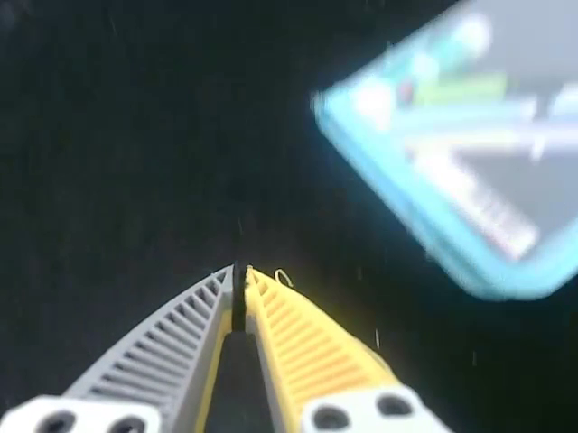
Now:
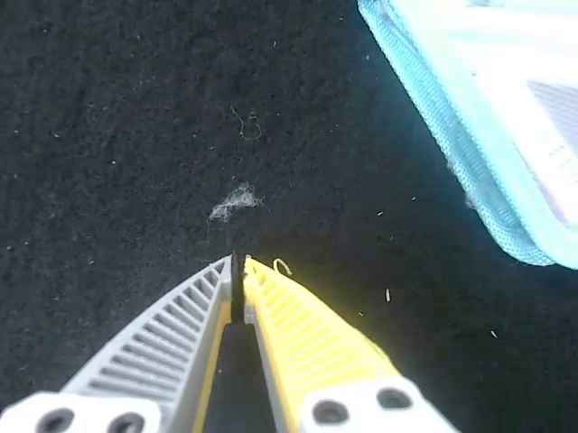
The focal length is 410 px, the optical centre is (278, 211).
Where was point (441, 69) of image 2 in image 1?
[385, 161]
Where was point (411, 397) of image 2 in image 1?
on the gripper
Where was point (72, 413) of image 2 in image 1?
on the gripper
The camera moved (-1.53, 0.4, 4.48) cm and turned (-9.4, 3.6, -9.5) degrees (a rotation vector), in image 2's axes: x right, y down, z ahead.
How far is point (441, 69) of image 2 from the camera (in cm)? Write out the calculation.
In image 1: (385, 161)
Lens distortion: small
Corrected for the turn = (385, 161) rotated by (9.4, -3.6, 9.5) degrees = (373, 109)
Disparity in x = 373 - 441 = -68 px
Pixels from centre = 373 - 278 = 95 px
Depth = (focal length * move right - pixels from centre * move ahead) / disparity = (410 * (-1.53) - 95 * 4.48) / (-68) = (-627.3 - 425.6) / (-68) = -1052.9 / (-68) = 15.5 cm
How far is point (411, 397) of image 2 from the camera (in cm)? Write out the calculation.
In image 1: it moves with the camera, so can't triangulate
Depth by eye ≈ 7.8 cm
